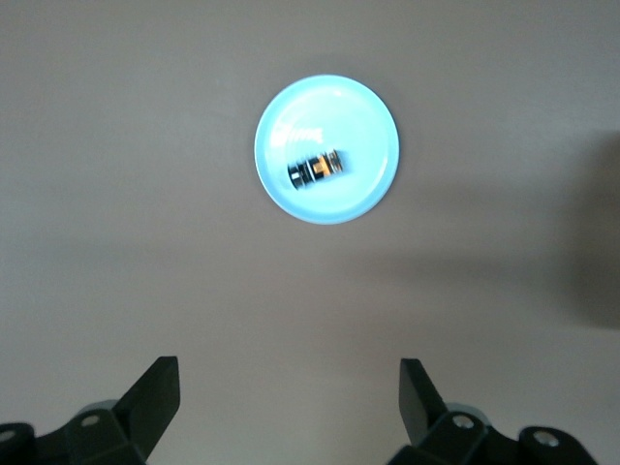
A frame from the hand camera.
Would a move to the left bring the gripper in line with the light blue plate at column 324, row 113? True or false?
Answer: False.
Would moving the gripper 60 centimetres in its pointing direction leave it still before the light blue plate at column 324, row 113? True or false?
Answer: False.
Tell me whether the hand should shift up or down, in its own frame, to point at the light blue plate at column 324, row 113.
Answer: Up.
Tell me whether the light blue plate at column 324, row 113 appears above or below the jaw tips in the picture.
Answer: Above.
